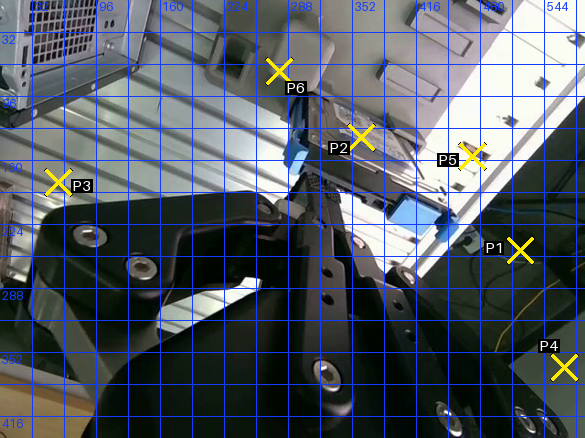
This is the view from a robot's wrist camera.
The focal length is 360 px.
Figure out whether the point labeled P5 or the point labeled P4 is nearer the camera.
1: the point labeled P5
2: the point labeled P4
1
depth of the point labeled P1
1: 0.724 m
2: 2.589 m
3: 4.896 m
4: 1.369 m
4
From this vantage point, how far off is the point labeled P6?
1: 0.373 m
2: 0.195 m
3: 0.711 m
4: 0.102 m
2
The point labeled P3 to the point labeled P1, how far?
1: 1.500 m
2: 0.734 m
1
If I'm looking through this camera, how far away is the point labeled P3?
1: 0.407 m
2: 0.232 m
1
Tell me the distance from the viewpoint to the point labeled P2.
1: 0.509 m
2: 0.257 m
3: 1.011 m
2
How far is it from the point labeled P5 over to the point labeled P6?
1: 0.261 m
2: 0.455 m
1
